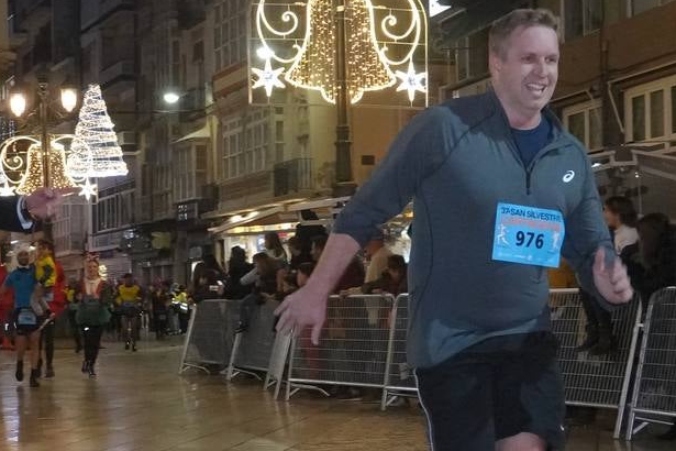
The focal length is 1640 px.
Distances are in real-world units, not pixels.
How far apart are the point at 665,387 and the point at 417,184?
7.54 metres

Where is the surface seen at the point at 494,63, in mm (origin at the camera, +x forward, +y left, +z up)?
(5122, -478, 498)

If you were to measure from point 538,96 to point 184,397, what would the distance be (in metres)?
13.4

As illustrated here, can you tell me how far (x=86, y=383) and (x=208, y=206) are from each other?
147ft

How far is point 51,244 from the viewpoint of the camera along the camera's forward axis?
79.4ft

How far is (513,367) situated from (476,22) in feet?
105

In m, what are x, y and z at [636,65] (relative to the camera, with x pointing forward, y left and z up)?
(28.94, -5.15, 2.76)

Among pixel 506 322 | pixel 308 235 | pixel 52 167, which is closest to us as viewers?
pixel 506 322

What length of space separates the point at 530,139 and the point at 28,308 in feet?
53.5

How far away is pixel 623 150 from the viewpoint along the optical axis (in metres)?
16.1

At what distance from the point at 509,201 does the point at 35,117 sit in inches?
1189

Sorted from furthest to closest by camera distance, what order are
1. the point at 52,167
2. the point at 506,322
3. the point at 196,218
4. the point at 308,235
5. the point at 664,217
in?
the point at 196,218 → the point at 52,167 → the point at 308,235 → the point at 664,217 → the point at 506,322

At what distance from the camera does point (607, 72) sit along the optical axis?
29.9 meters

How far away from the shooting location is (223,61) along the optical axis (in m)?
63.6

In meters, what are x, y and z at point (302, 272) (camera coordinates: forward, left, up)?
(18.76, 0.40, -0.53)

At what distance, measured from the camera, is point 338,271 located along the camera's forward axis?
4.86m

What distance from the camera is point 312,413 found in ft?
50.5

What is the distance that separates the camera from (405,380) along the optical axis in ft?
51.1

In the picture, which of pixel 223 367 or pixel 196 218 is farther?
pixel 196 218

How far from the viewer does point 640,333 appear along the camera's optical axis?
41.0 ft

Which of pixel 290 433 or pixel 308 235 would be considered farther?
pixel 308 235

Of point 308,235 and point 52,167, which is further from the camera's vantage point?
point 52,167

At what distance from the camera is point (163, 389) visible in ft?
64.1
